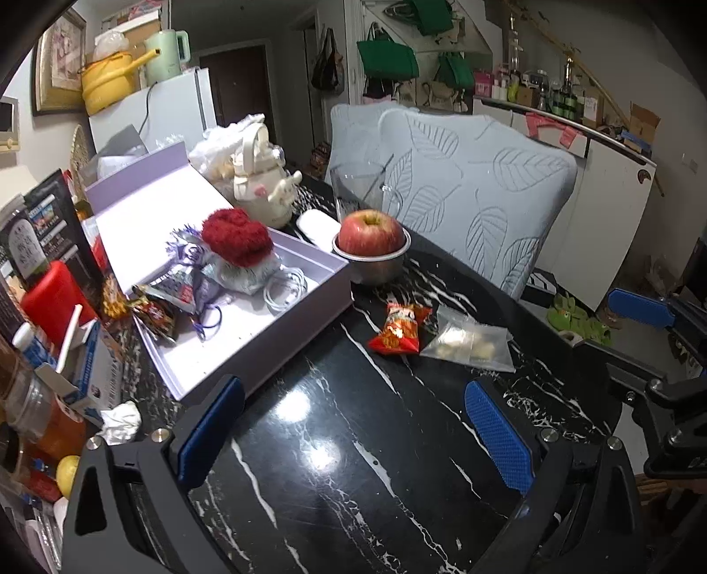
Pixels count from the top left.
* **the spot at pixel 156,282 or the black marble table seen at 336,486 in front:** black marble table seen at 336,486
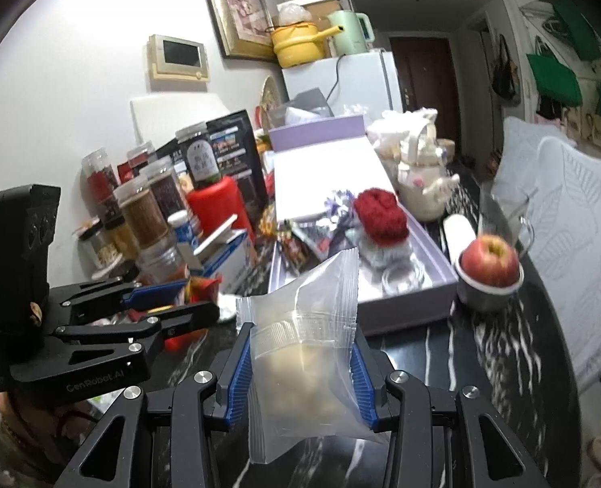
* **the spot at pixel 293,375 or the red apple seen at 489,260 in front:** spot at pixel 293,375
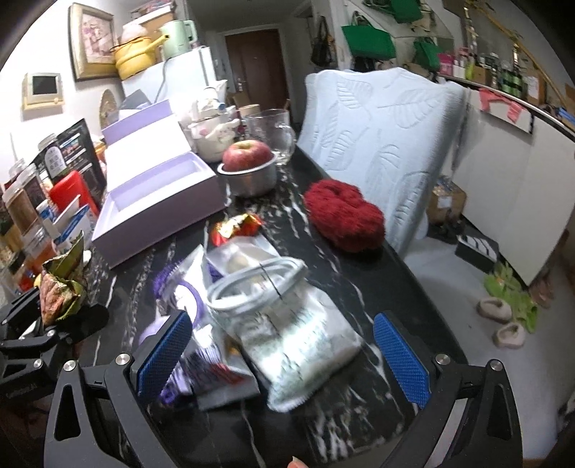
* **the silver pouch seen at 302,342 or the spot at pixel 173,144 in front:** silver pouch seen at 302,342
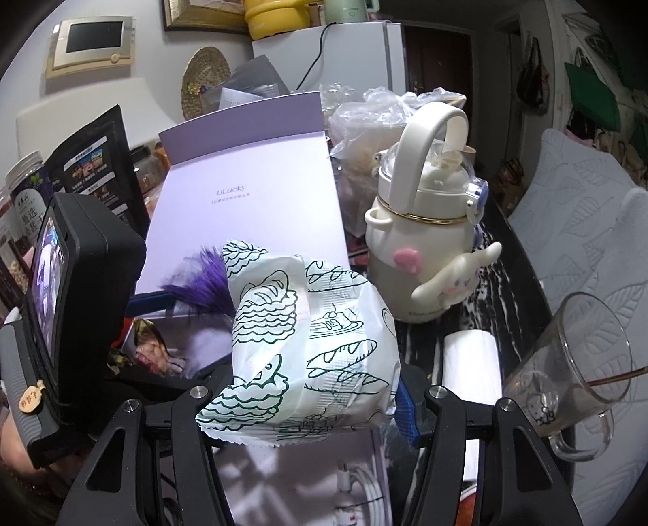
* **the cream bottle seen at 425,242 or the white printed bag seen at 307,352 in front:** white printed bag
